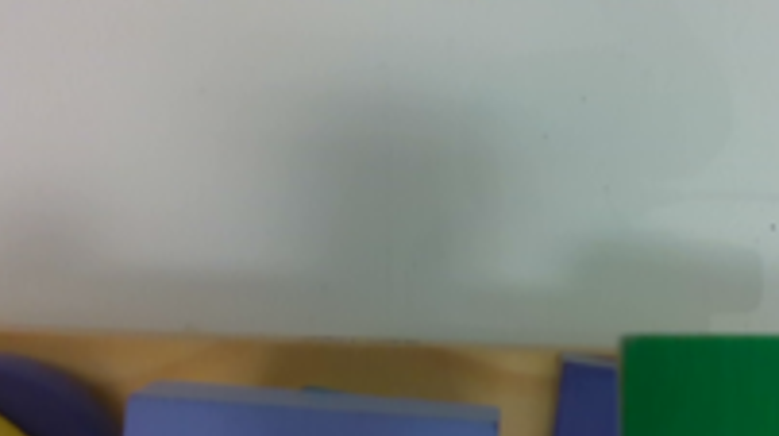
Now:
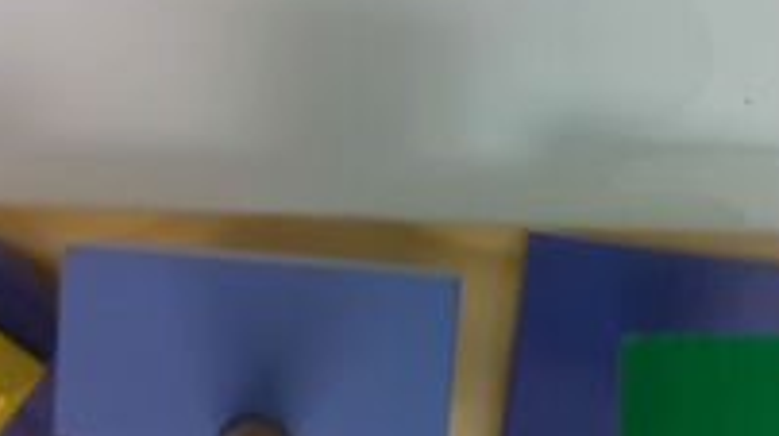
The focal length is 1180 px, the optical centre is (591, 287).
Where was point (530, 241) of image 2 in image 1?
[563, 368]
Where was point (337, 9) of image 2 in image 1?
[381, 144]
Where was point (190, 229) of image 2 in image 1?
[241, 355]
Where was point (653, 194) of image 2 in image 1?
[681, 316]
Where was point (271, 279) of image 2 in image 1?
[321, 425]
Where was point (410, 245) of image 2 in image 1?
[449, 368]
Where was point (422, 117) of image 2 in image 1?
[460, 244]
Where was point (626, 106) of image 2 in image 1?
[655, 232]
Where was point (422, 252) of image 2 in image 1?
[460, 376]
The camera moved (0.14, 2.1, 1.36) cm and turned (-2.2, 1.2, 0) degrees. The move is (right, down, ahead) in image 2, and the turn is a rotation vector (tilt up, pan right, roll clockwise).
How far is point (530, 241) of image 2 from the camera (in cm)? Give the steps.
In image 1: (563, 368)
Lens distortion: small
With the camera's turn undone = (563, 368) rotated by (2.2, -1.2, 0) degrees = (538, 323)
Parallax in y = 323 - 241 = 82 px
Pixels from centre = 323 - 287 = 36 px
Depth = (focal length * move down - pixels from centre * move ahead) / parallax = (1180 * 2.1 - 36 * 1.36) / 82 = (2478 - 48.96) / 82 = 2429.04 / 82 = 29.6 cm
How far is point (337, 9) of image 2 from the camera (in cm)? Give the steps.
In image 1: (381, 144)
Lens distortion: small
With the camera's turn undone = (381, 144) rotated by (2.2, -1.2, 0) degrees = (354, 97)
Parallax in y = 97 - 9 = 88 px
Pixels from centre = 97 - 287 = -190 px
Depth = (focal length * move down - pixels from centre * move ahead) / parallax = (1180 * 2.1 - (-190) * 1.36) / 88 = (2478 - (-258.4)) / 88 = 2736.4 / 88 = 31.1 cm
